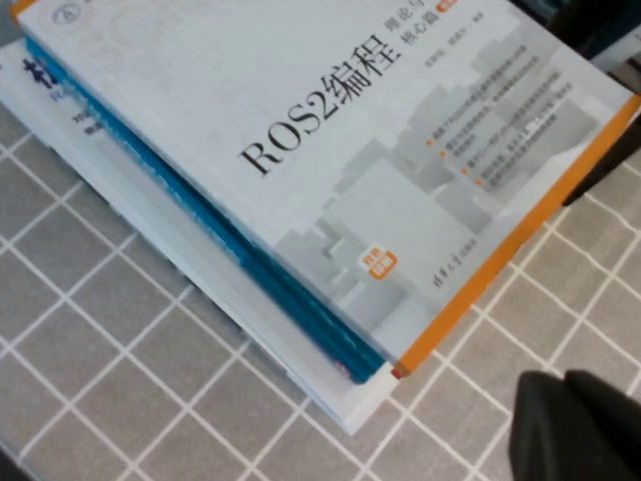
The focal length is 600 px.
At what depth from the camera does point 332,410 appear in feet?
1.081

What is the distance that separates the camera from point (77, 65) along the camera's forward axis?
29.4 centimetres

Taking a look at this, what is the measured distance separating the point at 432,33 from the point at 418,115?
0.050 meters

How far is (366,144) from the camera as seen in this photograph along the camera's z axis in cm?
29.1

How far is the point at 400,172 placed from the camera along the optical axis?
0.943ft

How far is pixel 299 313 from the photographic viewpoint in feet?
0.971

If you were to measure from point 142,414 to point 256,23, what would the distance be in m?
0.218

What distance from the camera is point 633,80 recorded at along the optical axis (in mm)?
449

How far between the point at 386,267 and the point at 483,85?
4.40 inches

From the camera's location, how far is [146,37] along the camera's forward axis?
0.302 metres

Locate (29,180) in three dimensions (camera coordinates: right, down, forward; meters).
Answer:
(-0.177, -0.047, 0.376)

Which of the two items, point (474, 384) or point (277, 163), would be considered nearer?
point (277, 163)

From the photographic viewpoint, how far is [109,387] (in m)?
0.339

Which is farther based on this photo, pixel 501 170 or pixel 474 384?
pixel 474 384

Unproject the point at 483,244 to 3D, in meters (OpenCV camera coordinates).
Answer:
(0.078, -0.006, 0.279)

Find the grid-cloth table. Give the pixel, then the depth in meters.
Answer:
[120, 381], 0.340 meters

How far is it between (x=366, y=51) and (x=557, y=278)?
0.195 meters
